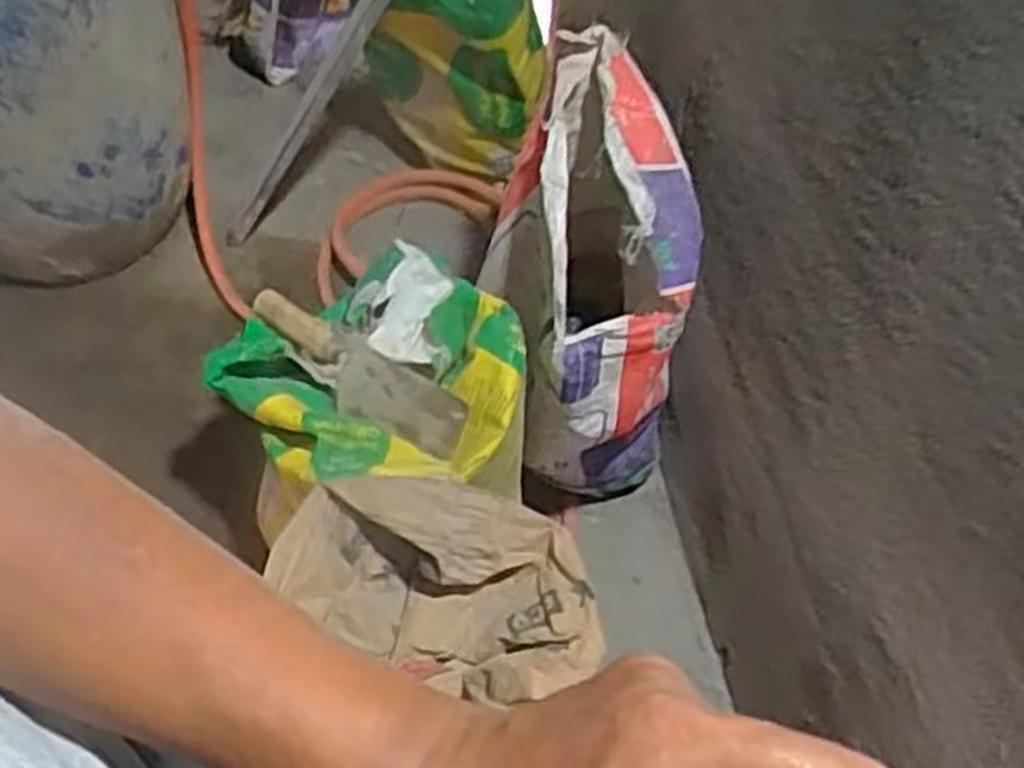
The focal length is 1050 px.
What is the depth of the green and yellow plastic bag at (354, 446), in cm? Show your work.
Edges: (202, 367), (524, 367)
Actual span: about 33.3 cm
Span in pixels = 524 - 202 = 322 px
Depth = focal length * actual span / span in pixels = 1050 * 33.3 / 322 = 108.6 cm
